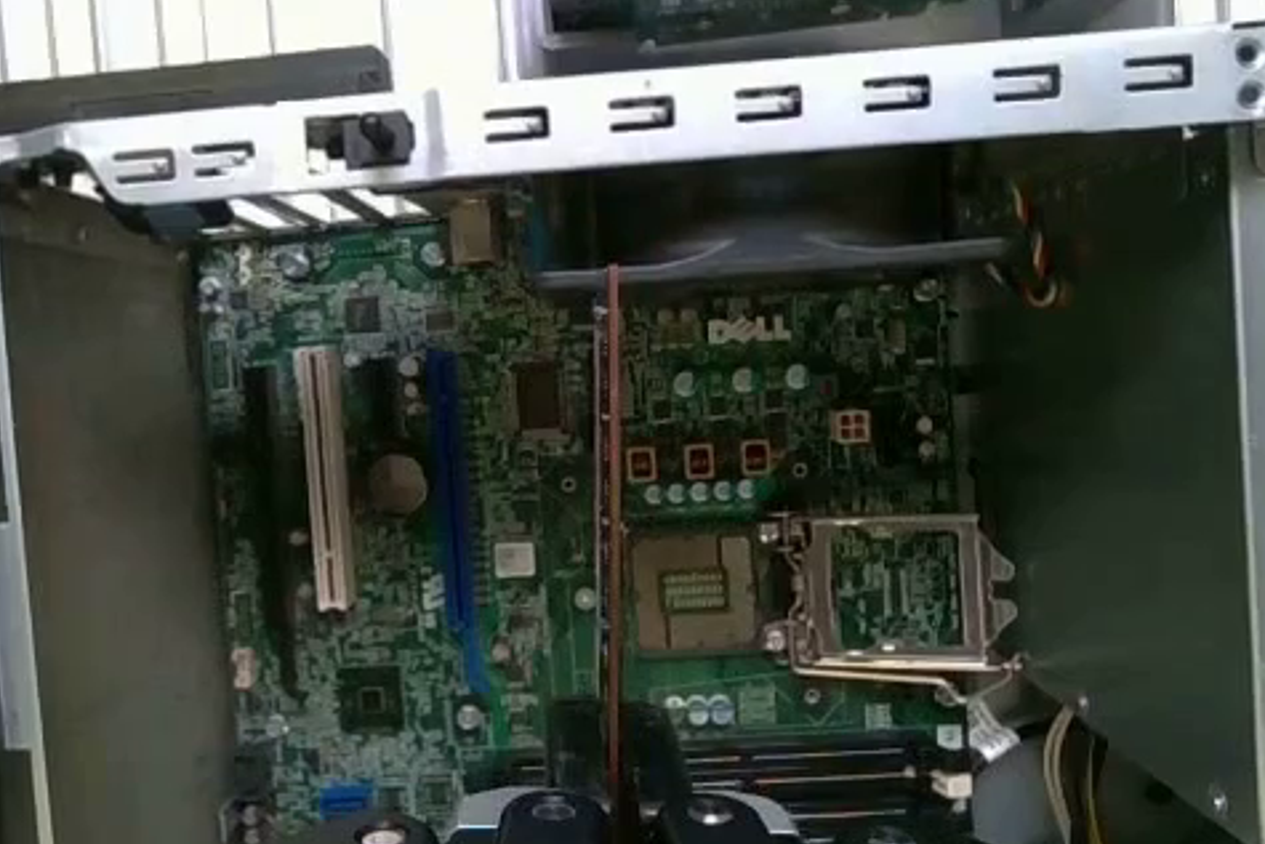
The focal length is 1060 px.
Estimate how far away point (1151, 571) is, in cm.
23.3
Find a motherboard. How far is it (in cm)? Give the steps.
Position in the image: (406, 424)
Edges: (218, 528), (957, 479)
Apparent span = sqrt((957 - 218)^2 + (528 - 479)^2) = 741 px
True span: about 24.5 cm
Distance = focal length * true span / apparent span = 1060 * 24.5 / 741 = 35.0 cm
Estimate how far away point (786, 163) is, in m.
0.199
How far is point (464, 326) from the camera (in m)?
0.348
